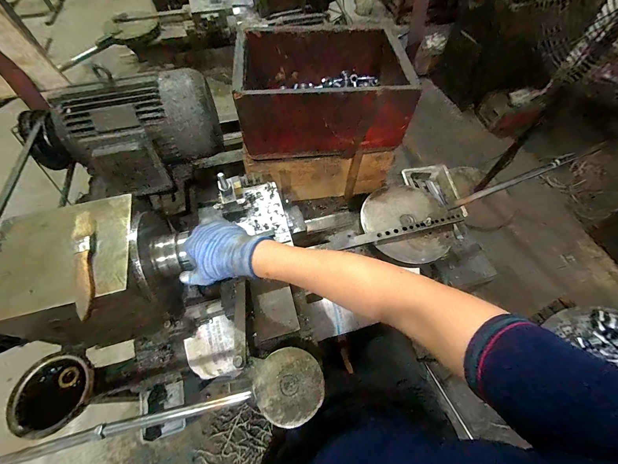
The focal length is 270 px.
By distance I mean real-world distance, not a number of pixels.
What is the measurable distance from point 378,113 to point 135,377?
73.7 cm

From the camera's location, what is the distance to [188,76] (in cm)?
57.4

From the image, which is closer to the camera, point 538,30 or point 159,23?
point 159,23

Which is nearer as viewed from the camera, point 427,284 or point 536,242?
point 427,284

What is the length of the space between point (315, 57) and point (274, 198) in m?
0.400

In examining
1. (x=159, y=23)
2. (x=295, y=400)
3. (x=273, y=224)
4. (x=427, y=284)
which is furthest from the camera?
(x=159, y=23)

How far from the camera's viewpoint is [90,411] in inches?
35.60

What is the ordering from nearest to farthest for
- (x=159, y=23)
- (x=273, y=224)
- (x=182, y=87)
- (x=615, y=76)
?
(x=273, y=224), (x=182, y=87), (x=159, y=23), (x=615, y=76)

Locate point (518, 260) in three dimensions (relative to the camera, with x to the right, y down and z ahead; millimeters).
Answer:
(1178, 160, 1537)

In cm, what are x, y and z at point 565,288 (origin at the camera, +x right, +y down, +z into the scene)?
(139.7, 30.6, 149.0)

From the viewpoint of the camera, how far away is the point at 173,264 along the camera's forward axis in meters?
0.414

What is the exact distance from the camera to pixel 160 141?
0.584m

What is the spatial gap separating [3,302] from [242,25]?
1.170 m

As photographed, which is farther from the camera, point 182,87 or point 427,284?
point 182,87

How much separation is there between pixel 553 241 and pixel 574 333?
123.8 centimetres

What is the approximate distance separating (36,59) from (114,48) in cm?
62.7

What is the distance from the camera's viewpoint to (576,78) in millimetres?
1681

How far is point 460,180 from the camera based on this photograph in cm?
167.9

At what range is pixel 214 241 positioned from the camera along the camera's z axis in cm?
37.1

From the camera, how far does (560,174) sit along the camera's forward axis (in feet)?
5.363

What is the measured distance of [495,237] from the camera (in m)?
1.551

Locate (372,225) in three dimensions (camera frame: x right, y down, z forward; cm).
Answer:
(12.9, -1.4, 55.8)

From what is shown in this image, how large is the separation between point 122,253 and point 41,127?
450 millimetres
